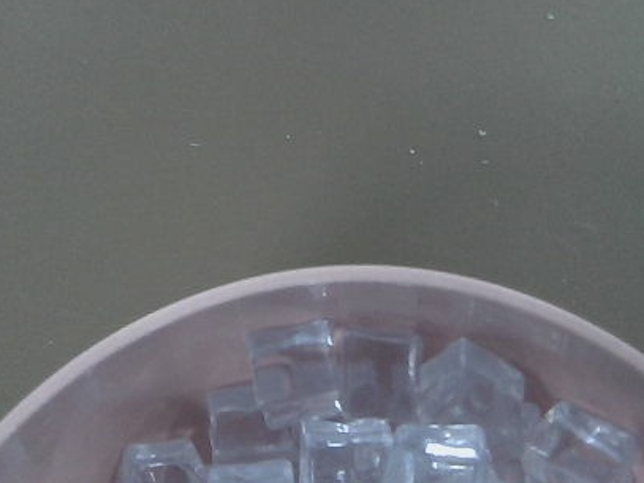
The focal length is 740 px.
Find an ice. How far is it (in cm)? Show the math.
Pixel: (344, 456)
Endpoints: (299, 467), (385, 467)
Size in the image = 385 - 299 = 86 px
Actual size ~ 2.2 cm
Distance = focal length * actual size / size in the image = 740 * 2.2 / 86 = 18.9 cm
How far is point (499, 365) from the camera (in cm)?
19.0
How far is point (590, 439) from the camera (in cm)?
18.1
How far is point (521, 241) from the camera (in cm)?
25.4
